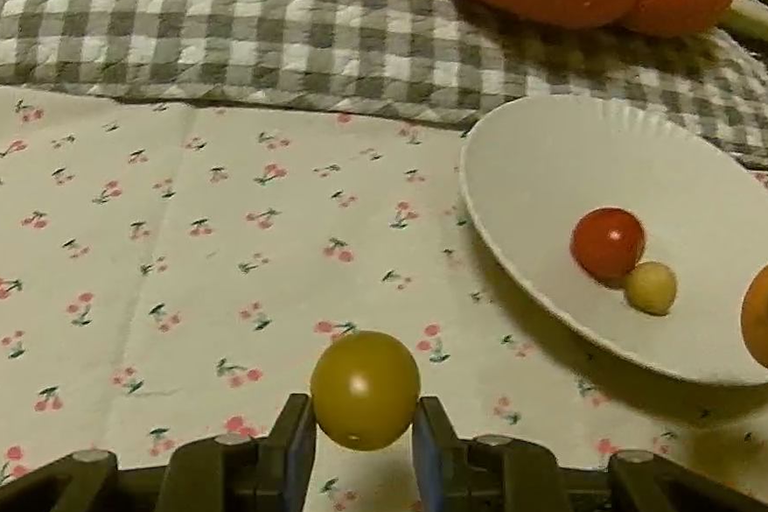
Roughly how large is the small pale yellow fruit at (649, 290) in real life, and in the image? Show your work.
True size ≈ 2.6 cm
Edges: (641, 313), (660, 262)
Size in the image = sqrt((660 - 641)^2 + (313 - 262)^2) = 54 px
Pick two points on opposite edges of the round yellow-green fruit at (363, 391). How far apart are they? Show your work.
True size ≈ 2.8 cm
Edges: (345, 447), (383, 332)
Size in the image = sqrt((383 - 345)^2 + (447 - 332)^2) = 121 px
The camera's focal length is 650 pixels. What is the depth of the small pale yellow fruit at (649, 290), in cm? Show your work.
Depth = focal length * true size / size in the image = 650 * 2.6 / 54 = 31.3 cm
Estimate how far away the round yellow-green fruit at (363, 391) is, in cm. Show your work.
Depth = focal length * true size / size in the image = 650 * 2.8 / 121 = 15.0 cm
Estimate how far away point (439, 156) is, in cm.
37.0
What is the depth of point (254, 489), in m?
0.100
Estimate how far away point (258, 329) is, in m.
0.271
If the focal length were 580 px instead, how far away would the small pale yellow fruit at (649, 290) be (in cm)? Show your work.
Depth = focal length * true size / size in the image = 580 * 2.6 / 54 = 27.9 cm
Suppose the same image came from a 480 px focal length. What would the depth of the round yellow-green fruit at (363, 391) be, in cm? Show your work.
Depth = focal length * true size / size in the image = 480 * 2.8 / 121 = 11.1 cm
